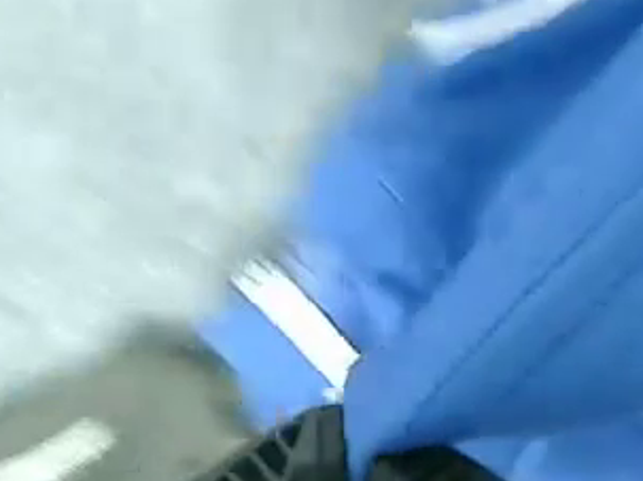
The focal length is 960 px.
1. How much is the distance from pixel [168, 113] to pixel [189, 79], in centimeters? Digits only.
1.1
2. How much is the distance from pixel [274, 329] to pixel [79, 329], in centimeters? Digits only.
6.1
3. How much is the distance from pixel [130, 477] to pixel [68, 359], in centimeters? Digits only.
3.8
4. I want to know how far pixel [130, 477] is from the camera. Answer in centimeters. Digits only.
26.3
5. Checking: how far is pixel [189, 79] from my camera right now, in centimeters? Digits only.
25.7
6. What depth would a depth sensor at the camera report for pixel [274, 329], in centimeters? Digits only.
24.8
